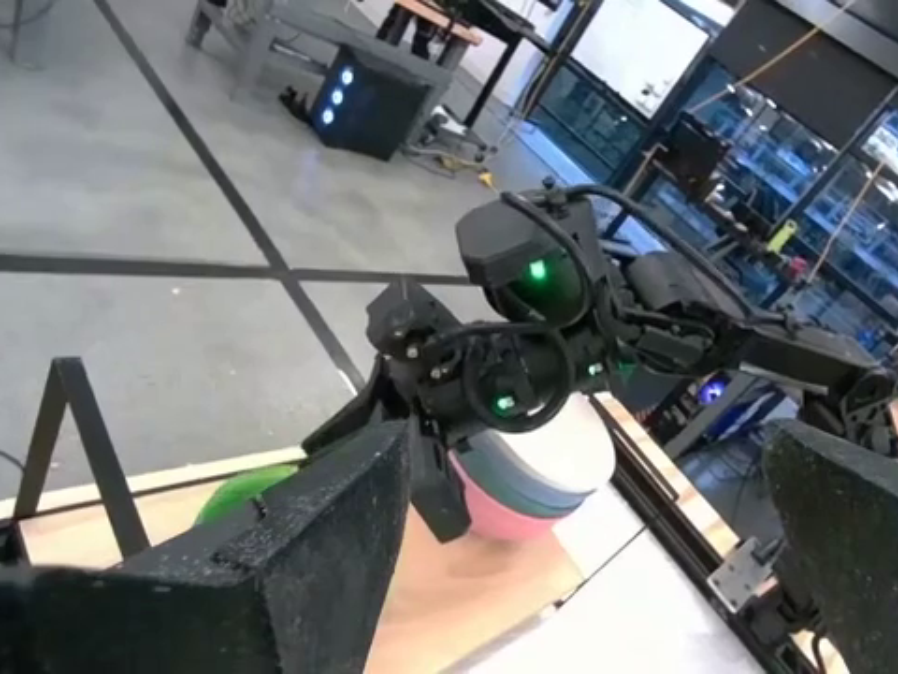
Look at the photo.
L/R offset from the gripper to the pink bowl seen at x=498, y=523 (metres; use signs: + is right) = -0.04
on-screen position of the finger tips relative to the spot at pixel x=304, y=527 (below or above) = above
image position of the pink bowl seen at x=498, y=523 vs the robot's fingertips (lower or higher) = lower
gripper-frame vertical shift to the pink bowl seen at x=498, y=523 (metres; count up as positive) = -0.27
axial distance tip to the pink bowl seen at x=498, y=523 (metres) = 0.34
